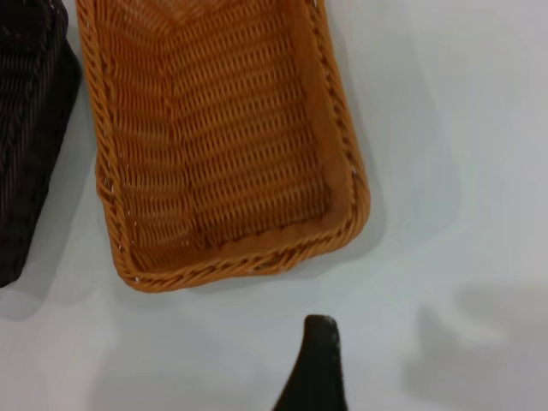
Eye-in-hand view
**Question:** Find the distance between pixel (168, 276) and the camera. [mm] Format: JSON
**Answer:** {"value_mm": 367}

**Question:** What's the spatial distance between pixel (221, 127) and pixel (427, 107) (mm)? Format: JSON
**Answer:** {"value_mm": 180}

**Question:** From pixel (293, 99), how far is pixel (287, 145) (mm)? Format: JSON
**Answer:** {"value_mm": 43}

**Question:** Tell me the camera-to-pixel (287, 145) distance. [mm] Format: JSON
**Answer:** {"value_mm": 455}

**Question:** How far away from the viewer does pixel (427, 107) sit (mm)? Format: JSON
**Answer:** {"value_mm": 436}

